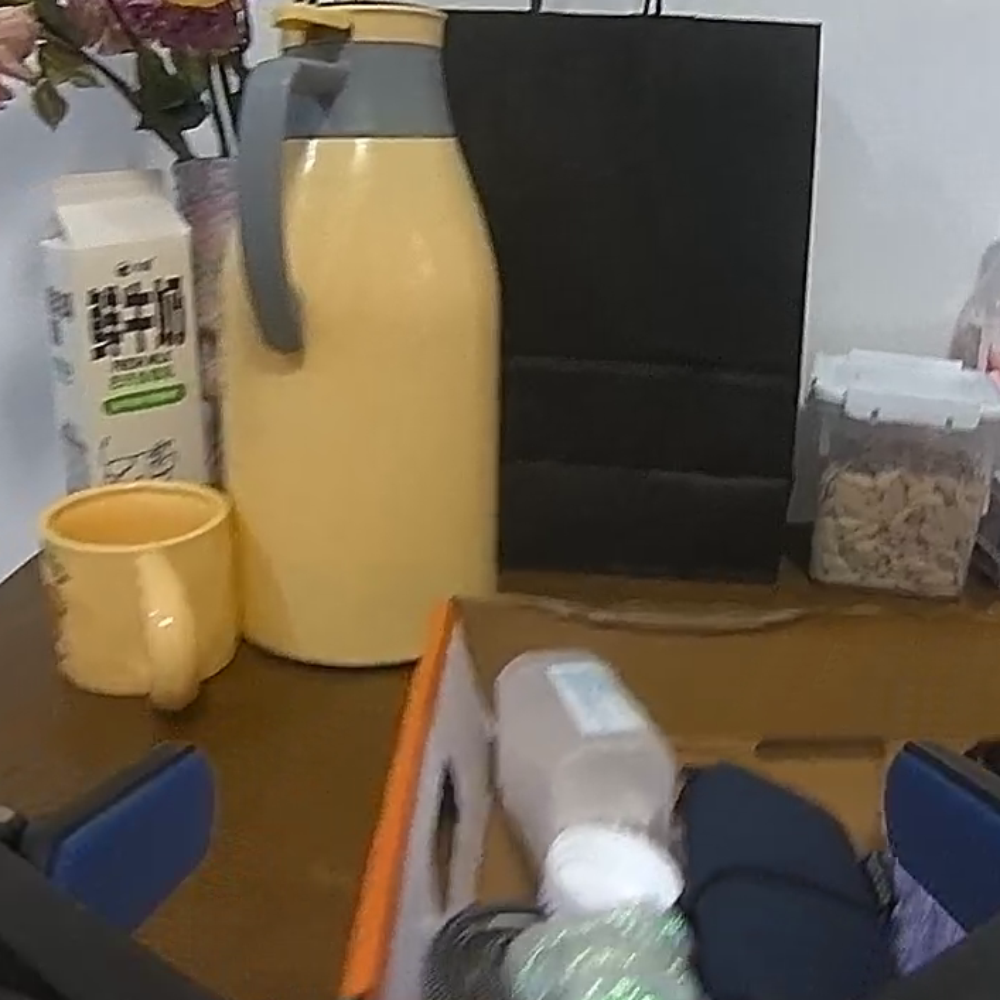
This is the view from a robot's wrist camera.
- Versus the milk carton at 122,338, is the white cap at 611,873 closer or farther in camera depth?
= closer
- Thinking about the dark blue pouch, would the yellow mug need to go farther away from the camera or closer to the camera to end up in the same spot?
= closer
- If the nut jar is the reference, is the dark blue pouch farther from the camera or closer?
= closer
